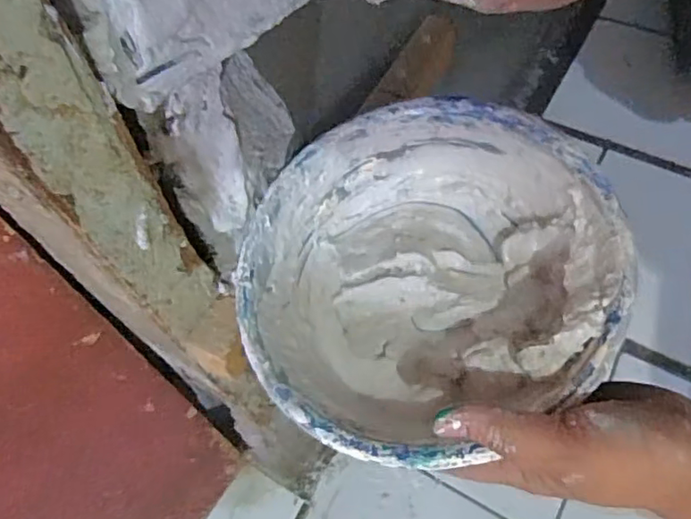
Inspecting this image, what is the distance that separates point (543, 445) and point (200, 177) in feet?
0.70

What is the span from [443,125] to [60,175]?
0.21 m

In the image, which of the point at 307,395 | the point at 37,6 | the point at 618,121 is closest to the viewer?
the point at 37,6

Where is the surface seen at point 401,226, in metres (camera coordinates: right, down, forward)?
(0.037, -0.021, 0.375)

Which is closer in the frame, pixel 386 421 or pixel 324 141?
pixel 386 421

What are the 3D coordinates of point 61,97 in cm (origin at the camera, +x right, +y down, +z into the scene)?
(-9.7, -5.5, 19.5)

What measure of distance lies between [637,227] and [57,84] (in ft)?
3.08

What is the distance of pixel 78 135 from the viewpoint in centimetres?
20.8

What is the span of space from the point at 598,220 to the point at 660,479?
12.2 cm

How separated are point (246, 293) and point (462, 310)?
0.414 ft

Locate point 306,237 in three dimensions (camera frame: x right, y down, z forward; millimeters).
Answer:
(-25, -14, 361)

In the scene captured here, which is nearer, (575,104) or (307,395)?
(307,395)

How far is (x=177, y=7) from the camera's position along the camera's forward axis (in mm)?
223

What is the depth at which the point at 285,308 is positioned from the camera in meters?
0.34

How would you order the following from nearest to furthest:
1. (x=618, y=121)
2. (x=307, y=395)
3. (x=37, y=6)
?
(x=37, y=6)
(x=307, y=395)
(x=618, y=121)

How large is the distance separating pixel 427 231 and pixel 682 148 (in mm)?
819

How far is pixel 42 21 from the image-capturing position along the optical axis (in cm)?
17.8

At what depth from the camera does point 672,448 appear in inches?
8.75

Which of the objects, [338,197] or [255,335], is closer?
[255,335]

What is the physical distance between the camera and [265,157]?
0.34 m

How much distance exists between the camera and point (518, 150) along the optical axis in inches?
12.59

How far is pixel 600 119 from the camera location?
1.00m

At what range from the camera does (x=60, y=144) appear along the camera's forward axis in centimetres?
20.3
